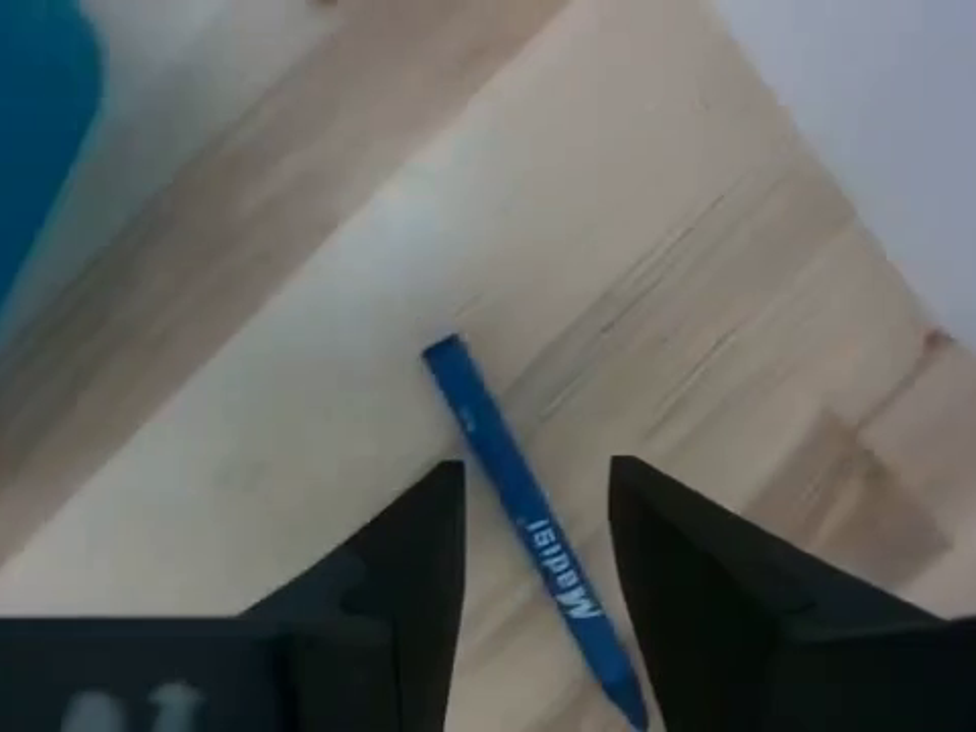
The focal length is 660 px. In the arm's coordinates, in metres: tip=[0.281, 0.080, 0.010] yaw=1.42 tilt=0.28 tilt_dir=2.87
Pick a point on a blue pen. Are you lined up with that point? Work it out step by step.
Blue pen: at (448, 356)
Where the gripper would land: (526, 469)
Error right in the picture ≈ -0.014 m
Error up in the picture ≈ 0.021 m
Picture right, in the arm's axes = (cos(yaw), sin(yaw)) = (cos(1.42), sin(1.42)) = (0.150, 0.989)
Picture up, in the arm's axes = (-sin(yaw), cos(yaw)) = (-0.989, 0.150)
Move = error right * picture right + error up * picture up = -0.014 * (0.150, 0.989) + 0.021 * (-0.989, 0.150) = (-0.023, -0.011) m
Target = tip + move = (0.281, 0.080) + (-0.023, -0.011) = (0.258, 0.069) m
Distance to move = sqrt((-0.023)^2 + (-0.011)^2) = 0.025 m
Lined up (within 0.02 m)? 0.025 >= 0.02, so no
